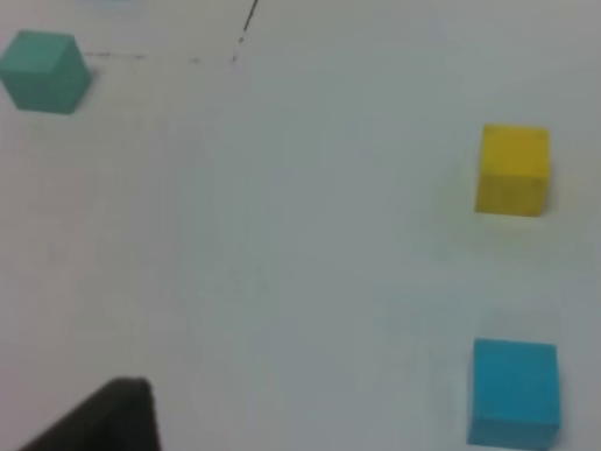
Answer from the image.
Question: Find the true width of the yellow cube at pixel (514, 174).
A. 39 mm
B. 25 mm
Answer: A. 39 mm

